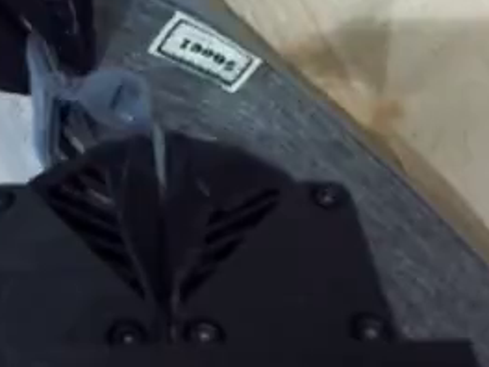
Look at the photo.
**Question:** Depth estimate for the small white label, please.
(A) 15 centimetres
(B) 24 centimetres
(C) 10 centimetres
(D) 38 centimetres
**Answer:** B

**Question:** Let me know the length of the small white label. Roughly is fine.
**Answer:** 4 centimetres

